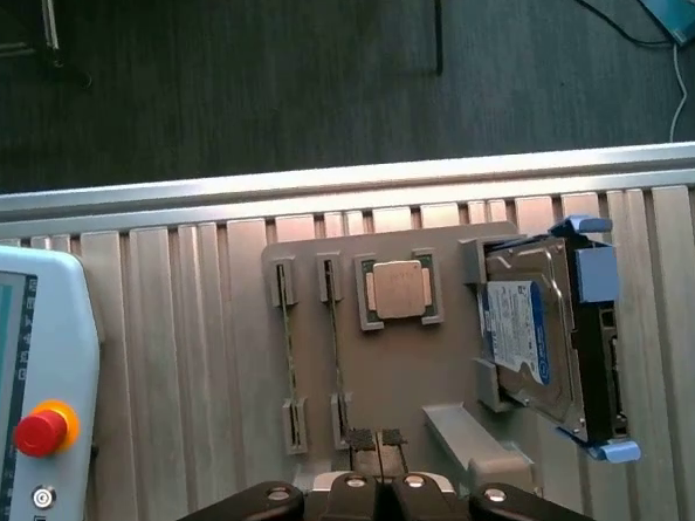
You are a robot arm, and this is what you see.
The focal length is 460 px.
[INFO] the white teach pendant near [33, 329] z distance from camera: 33.5 centimetres.
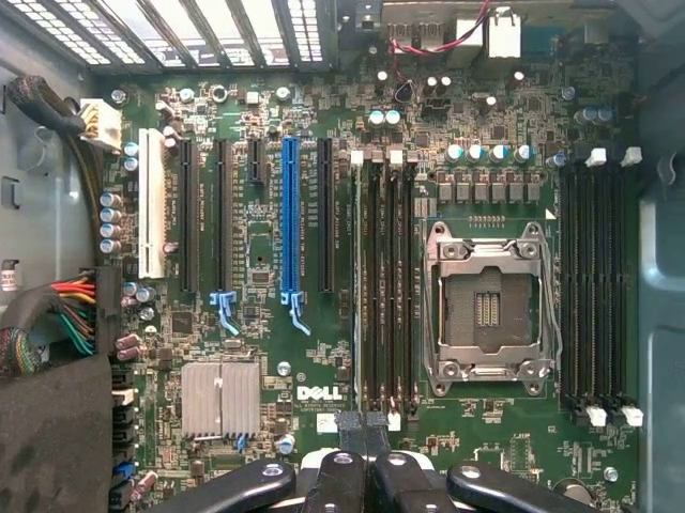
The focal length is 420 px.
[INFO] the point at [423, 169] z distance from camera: 25.3 centimetres.
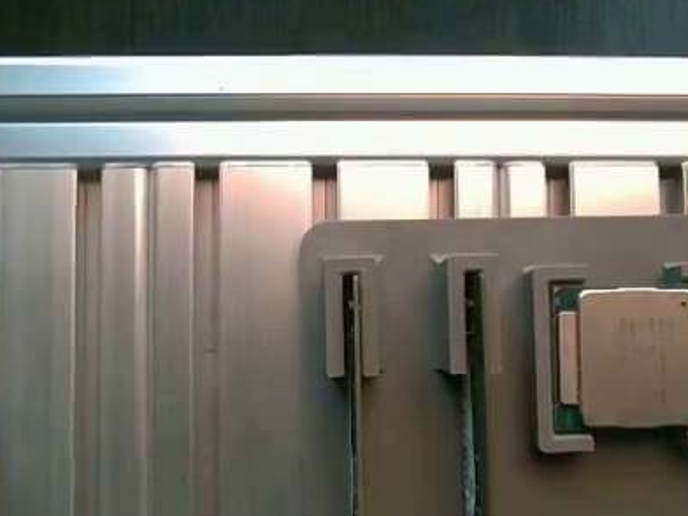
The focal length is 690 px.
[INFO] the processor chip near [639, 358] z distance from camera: 20.8 centimetres.
